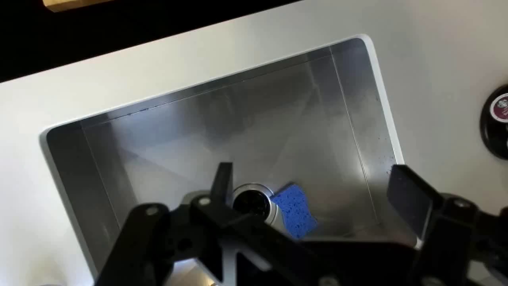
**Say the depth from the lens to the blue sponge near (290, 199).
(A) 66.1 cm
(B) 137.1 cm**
(A) 66.1 cm

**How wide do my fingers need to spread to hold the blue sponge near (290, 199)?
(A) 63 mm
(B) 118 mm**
(A) 63 mm

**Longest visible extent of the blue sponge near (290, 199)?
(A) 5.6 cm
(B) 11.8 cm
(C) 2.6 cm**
(B) 11.8 cm

